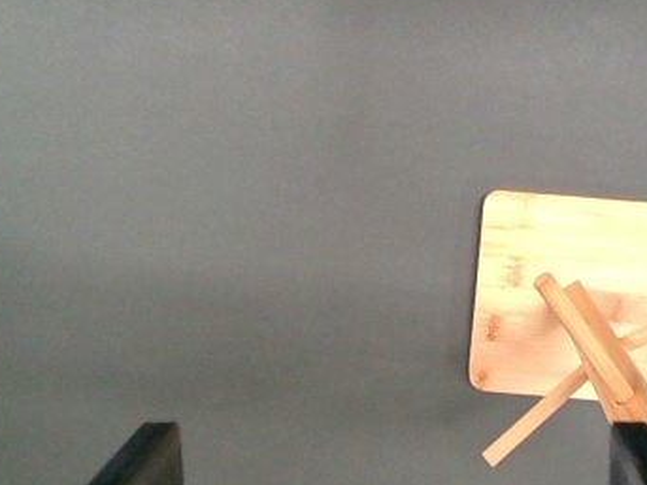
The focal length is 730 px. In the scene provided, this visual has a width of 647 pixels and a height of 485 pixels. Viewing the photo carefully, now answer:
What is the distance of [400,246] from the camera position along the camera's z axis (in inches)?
22.93

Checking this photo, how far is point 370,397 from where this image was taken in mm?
609

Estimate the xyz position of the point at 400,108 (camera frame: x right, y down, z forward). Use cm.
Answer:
(6.1, -10.5, 56.3)

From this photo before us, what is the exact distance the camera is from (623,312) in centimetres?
55.4

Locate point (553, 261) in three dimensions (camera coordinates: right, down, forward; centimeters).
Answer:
(18.0, 1.5, 55.6)

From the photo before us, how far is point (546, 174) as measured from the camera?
0.552m

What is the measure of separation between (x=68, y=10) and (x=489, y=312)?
408 mm

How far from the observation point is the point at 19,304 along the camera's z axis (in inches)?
25.44

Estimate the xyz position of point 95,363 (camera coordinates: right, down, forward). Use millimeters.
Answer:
(-186, 98, 644)

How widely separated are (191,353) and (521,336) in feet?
0.886

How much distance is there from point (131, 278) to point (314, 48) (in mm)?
239

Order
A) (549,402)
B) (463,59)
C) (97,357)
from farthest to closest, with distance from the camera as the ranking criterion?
(97,357) > (463,59) > (549,402)

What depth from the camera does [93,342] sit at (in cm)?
64.2

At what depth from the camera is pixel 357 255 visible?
590 mm

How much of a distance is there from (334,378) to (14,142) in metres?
0.321

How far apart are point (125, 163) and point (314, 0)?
0.199 meters

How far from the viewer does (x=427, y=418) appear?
60.5 cm

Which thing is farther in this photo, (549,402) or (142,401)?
(142,401)

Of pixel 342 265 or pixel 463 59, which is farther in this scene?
pixel 342 265

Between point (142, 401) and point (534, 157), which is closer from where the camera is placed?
point (534, 157)

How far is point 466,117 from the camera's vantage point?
555 millimetres

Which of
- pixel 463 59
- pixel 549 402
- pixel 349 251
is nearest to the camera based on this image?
pixel 549 402

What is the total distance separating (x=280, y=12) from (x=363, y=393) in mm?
312
